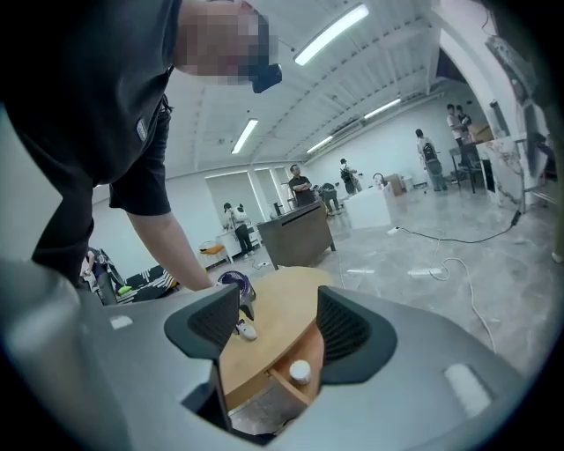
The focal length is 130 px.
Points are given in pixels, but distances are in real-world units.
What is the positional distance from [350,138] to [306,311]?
5.214 meters

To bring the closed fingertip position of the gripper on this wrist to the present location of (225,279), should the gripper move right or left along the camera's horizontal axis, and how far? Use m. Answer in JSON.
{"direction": "left", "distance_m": 0.244}

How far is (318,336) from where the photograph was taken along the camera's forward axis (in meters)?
0.386

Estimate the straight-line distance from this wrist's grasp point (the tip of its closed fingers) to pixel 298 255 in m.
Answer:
1.251

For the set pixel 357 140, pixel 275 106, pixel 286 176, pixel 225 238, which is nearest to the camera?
pixel 275 106

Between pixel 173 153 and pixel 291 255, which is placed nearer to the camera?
pixel 291 255

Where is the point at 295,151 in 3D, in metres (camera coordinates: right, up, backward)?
(0.541, 2.555, -4.604)

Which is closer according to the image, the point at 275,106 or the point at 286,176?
the point at 275,106

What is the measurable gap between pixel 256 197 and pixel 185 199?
214.9cm

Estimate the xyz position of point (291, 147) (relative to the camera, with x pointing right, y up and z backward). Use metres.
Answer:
(0.367, 2.647, -4.449)

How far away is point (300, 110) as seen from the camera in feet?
7.582

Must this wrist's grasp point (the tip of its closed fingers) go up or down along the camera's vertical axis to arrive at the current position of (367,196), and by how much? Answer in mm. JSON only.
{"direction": "up", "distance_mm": 434}

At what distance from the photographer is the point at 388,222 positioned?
175.5 centimetres

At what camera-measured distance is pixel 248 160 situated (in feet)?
13.127

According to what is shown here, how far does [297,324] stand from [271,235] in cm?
105.9

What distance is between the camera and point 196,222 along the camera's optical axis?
119.31 inches

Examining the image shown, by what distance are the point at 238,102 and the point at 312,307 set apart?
2.810 m

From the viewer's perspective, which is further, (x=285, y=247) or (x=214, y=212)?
(x=214, y=212)

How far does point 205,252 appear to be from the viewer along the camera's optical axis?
105.54 inches

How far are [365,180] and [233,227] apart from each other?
14.907 ft

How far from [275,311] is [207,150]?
352.1cm

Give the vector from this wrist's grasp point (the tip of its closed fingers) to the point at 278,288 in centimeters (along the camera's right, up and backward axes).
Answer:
(-0.4, -28.7, -51.4)

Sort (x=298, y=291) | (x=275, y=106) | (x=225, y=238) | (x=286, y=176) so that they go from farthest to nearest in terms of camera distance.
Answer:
(x=286, y=176), (x=225, y=238), (x=275, y=106), (x=298, y=291)

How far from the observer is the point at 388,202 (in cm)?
178.9

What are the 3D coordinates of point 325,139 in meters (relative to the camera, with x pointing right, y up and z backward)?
(1.448, 2.638, -3.817)

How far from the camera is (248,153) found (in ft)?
12.442

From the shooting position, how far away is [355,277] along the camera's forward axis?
1.052 m
